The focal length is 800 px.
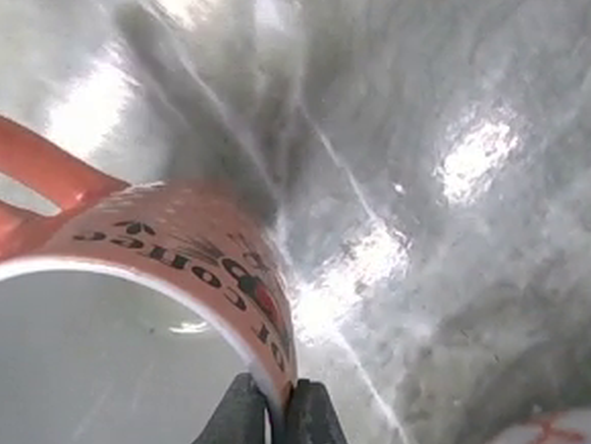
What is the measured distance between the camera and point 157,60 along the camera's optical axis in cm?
22.8

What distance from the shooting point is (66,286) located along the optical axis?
0.171 m

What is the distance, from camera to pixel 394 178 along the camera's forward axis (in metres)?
0.234

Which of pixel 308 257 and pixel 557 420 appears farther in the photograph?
pixel 308 257

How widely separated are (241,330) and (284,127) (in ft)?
0.373

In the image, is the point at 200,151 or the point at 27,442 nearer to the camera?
the point at 27,442

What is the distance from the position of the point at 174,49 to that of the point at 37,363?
0.100m

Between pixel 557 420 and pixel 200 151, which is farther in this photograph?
pixel 200 151

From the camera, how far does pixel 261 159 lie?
0.235 metres

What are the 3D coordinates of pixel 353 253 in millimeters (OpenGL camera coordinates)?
(18, -10, -243)

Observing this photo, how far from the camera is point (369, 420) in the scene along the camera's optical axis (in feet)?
0.864

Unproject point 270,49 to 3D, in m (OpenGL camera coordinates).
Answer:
(-0.007, 0.047, -0.224)

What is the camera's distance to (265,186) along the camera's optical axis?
238 millimetres

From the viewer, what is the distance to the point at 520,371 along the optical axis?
253 millimetres

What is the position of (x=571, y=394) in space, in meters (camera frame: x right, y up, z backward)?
(0.090, -0.056, -0.254)

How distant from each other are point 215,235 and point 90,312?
44 mm

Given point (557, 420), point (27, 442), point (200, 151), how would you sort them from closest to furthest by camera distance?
point (27, 442)
point (557, 420)
point (200, 151)

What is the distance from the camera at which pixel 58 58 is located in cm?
23.0

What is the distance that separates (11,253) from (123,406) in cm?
6.1

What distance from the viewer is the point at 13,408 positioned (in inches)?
6.19

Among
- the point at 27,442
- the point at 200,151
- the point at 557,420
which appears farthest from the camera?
the point at 200,151

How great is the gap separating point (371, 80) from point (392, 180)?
2.9 centimetres
